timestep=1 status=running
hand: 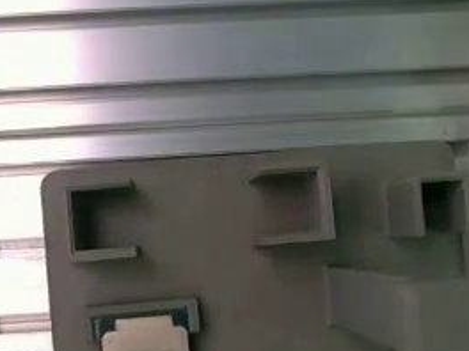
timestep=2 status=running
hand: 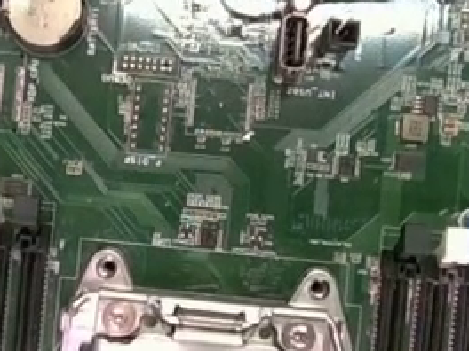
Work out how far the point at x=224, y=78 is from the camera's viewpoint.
0.192 m

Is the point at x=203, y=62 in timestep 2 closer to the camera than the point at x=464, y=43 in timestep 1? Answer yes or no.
yes

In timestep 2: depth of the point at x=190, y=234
0.188 m

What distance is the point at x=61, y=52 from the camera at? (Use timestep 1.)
0.372 m

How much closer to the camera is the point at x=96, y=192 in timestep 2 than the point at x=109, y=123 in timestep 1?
0.185 m

